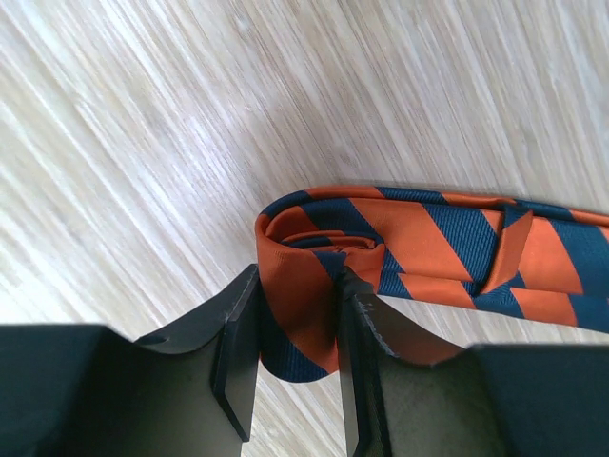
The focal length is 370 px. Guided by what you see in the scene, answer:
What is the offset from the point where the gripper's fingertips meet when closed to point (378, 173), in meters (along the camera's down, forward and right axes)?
(-0.042, 0.015, 0.035)

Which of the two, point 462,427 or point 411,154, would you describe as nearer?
point 462,427

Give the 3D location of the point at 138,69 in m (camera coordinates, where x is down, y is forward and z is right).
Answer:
(-0.063, 0.148, -0.067)

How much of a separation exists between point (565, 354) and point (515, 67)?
15.7 cm

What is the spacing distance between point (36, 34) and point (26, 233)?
0.276ft

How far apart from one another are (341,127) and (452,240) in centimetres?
6.8

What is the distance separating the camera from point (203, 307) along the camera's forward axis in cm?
9.6

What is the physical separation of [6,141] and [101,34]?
6.1 centimetres

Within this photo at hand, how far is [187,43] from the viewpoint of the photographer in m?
0.146

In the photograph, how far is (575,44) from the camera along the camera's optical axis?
0.497 feet

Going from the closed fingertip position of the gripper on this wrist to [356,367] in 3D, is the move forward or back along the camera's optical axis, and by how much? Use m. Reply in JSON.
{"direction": "back", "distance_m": 0.053}

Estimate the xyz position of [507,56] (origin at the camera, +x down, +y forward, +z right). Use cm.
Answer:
(-7.1, 15.2, 8.3)

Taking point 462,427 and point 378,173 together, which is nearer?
point 462,427

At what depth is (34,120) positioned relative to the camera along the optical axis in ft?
0.500

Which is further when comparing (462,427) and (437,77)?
(437,77)

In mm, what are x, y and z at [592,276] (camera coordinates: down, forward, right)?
(22, 168, 130)

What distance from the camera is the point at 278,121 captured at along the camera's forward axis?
0.156 metres

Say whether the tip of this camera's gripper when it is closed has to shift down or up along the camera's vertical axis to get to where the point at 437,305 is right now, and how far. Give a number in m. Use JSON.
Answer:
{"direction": "down", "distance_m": 0.021}

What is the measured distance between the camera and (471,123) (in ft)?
0.523

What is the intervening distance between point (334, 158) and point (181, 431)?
12.4 cm

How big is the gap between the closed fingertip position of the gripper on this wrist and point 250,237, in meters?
0.034

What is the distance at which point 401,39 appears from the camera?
0.149 m

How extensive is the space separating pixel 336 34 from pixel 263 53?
30 mm

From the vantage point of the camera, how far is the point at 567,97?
6.21 inches

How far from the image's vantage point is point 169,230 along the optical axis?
0.169 meters
